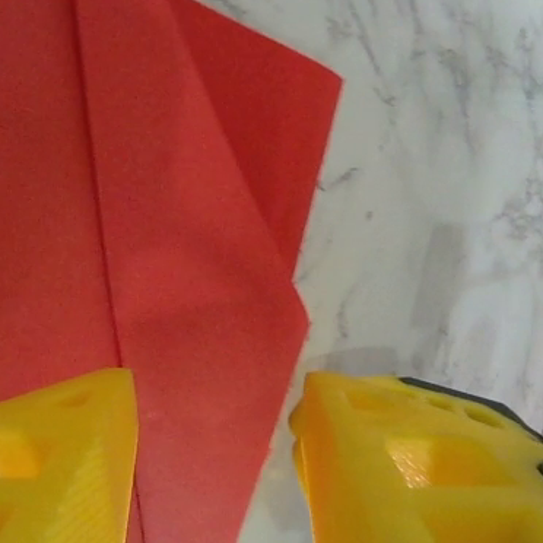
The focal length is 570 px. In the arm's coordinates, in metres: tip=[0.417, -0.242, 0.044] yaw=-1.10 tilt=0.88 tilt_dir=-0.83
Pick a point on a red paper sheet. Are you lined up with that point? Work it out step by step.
Red paper sheet: at (210, 320)
Where the gripper would land, going straight down: (103, 338)
Offset right in the image ≈ 0.028 m
Offset up in the image ≈ -0.005 m (as if seen from straight overhead; perspective puts the point's pixel above the landing spot)
Image right, in the arm's axes = (cos(yaw), sin(yaw)) = (cos(-1.10), sin(-1.10)) = (0.454, -0.891)
Image up, in the arm's axes = (-sin(yaw), cos(yaw)) = (0.891, 0.454)
Move = offset right * image right + offset up * image up = 0.028 * (0.454, -0.891) + (-0.005) * (0.891, 0.454) = (0.008, -0.027) m
New position = tip + move = (0.417, -0.242) + (0.008, -0.027) = (0.425, -0.269) m
Length of the move = sqrt(0.008^2 + (-0.027)^2) = 0.028 m
Lined up (within 0.02 m)? 0.028 >= 0.02, so no
